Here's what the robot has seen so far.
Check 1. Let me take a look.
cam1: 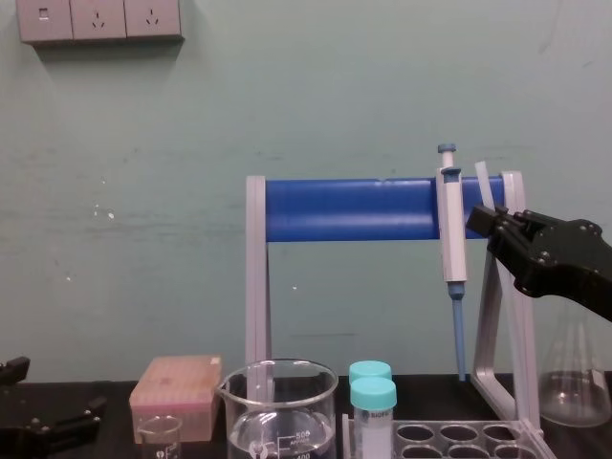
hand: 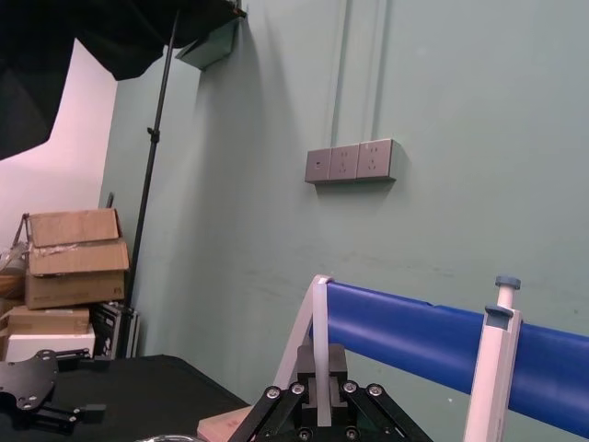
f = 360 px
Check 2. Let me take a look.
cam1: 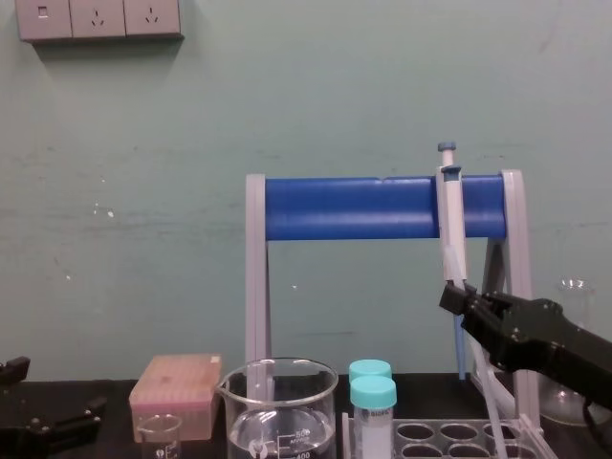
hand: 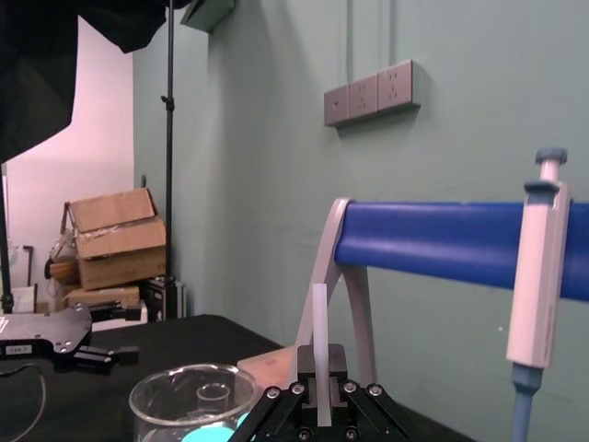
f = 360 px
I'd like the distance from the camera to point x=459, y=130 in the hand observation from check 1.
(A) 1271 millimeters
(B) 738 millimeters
B
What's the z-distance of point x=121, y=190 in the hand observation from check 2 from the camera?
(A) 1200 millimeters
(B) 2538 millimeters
B
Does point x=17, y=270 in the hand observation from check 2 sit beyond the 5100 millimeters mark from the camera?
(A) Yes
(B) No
B
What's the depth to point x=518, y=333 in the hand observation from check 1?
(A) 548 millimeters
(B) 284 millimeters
B
